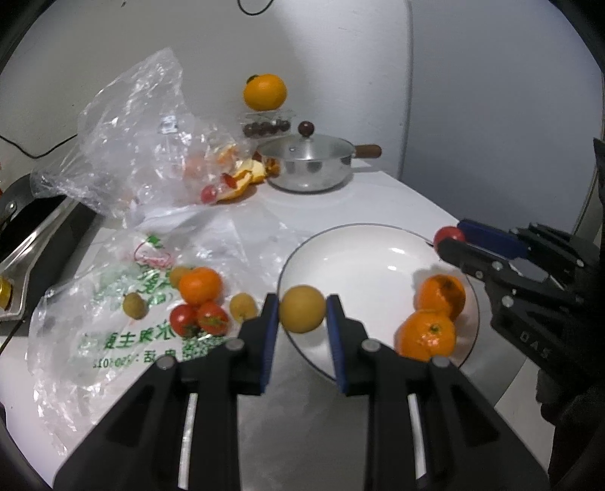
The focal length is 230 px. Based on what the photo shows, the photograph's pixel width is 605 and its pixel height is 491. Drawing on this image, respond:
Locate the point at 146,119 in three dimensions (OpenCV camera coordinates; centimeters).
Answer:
(-21.5, -17.5, 23.6)

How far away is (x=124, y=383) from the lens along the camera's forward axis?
126mm

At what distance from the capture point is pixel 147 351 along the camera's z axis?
156mm

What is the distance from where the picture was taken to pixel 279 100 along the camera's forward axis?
42.2 centimetres

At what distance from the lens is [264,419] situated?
12.2 centimetres

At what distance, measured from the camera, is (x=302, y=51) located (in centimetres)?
46.1

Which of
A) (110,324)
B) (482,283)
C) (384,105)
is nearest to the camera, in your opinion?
(110,324)

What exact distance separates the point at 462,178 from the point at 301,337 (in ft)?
1.64

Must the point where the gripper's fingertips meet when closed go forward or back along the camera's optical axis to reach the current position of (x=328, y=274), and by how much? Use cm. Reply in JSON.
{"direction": "forward", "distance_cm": 8.5}

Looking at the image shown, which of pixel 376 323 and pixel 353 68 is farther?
pixel 353 68

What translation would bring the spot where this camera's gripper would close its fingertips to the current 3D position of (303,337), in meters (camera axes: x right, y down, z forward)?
(0.002, 0.029, 0.020)

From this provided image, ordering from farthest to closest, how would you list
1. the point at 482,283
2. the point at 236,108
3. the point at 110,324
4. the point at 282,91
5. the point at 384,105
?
the point at 384,105 > the point at 236,108 > the point at 282,91 > the point at 482,283 > the point at 110,324

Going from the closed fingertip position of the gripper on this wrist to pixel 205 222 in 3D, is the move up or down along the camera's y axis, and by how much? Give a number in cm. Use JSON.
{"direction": "up", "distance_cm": 5.9}

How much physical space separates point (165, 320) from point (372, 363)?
0.20 metres

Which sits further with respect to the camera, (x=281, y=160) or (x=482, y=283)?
(x=281, y=160)

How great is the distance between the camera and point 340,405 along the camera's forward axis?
0.13 m

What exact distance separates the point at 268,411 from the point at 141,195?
0.979 feet

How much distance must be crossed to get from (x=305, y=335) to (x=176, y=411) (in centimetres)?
11.3

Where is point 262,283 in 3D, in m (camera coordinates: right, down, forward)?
(-0.035, 0.036, 0.207)

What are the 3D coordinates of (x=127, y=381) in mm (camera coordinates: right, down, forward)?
(-148, 117, 129)

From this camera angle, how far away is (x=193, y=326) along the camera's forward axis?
165 millimetres

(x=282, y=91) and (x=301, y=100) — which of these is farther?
(x=301, y=100)

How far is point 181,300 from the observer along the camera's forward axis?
0.20 meters

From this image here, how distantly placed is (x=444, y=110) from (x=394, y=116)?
13.29 inches

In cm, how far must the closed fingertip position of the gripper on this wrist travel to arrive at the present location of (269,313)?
3.3

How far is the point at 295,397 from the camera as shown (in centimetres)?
13.5

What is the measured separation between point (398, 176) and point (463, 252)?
2.738 ft
